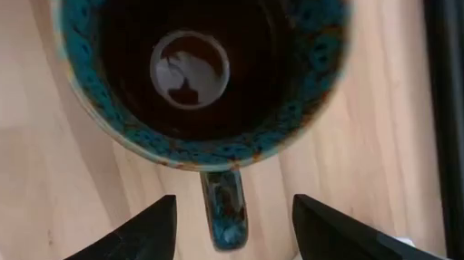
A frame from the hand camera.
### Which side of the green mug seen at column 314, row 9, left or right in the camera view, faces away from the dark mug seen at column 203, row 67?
right

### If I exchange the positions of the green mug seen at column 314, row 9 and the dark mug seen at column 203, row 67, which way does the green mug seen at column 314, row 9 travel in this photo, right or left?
left

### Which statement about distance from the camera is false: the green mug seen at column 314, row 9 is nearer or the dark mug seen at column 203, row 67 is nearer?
the dark mug is nearer

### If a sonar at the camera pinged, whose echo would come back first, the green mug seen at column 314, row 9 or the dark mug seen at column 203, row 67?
the green mug

